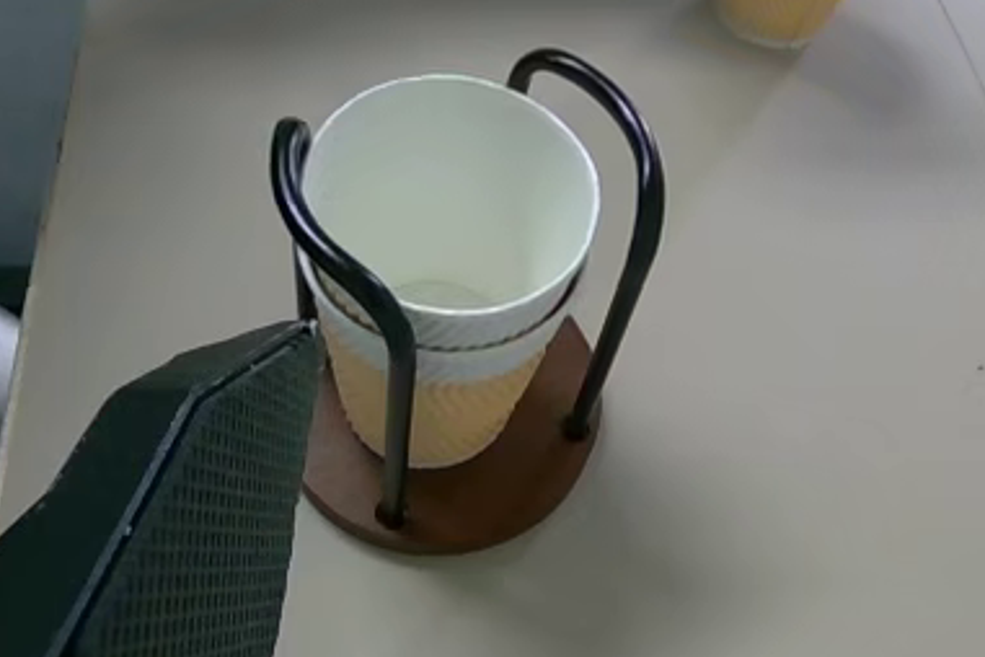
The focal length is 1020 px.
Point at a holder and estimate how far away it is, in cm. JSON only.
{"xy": [469, 505], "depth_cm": 30.5}
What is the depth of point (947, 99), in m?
0.467
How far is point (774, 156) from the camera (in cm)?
42.6
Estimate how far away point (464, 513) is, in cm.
30.3
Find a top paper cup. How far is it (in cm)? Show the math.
Pixel: (445, 179)
Endpoints: (372, 88), (553, 308)
Size in the image = sqrt((553 - 372)^2 + (308 - 88)^2) = 285 px
Physical size ≈ 7.2 cm
Distance from the camera = focal length * physical size / size in the image = 1020 * 7.2 / 285 = 25.8 cm
